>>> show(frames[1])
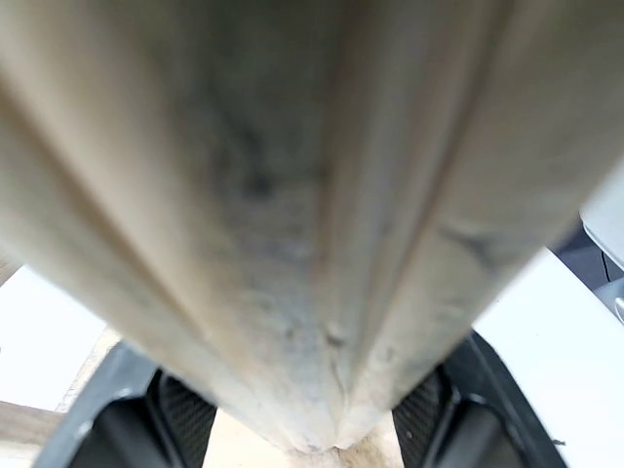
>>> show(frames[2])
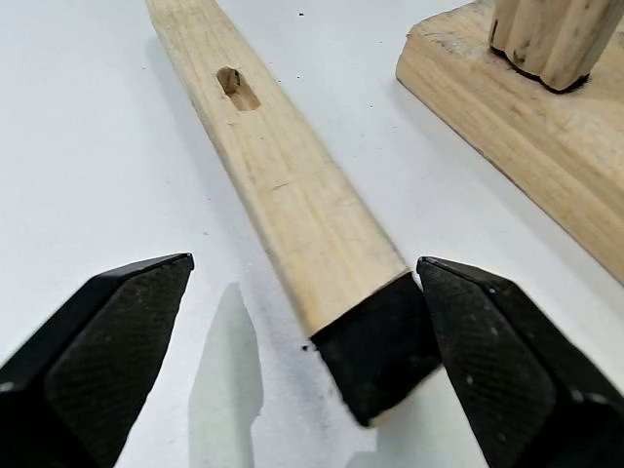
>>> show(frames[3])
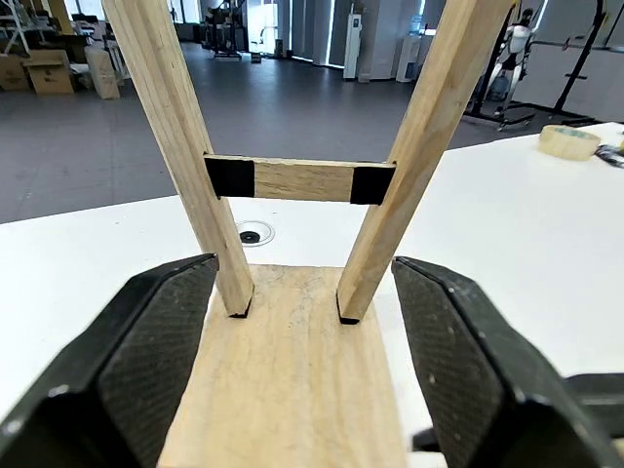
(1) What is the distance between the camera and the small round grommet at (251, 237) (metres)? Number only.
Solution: 0.358
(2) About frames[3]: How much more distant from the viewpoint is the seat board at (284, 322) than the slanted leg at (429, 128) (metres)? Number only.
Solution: 0.086
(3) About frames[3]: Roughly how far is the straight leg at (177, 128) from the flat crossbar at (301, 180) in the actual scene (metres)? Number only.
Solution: 0.067
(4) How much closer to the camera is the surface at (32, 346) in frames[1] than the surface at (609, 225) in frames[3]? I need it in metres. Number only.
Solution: 0.178
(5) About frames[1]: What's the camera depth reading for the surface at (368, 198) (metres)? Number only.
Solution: 0.039
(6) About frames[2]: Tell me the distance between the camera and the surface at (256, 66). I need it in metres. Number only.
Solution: 0.130
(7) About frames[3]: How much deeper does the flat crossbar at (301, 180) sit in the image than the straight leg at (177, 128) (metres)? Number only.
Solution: 0.029
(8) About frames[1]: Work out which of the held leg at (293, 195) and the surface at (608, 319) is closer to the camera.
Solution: held leg at (293, 195)
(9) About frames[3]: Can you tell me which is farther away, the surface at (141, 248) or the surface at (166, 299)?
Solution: surface at (141, 248)
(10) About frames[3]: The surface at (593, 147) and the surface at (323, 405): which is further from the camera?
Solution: surface at (593, 147)
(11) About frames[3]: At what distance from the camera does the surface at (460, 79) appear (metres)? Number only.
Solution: 0.120
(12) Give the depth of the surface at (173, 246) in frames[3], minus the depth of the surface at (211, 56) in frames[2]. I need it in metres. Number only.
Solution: 0.197
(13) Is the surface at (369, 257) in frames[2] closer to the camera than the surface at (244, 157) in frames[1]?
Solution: nope
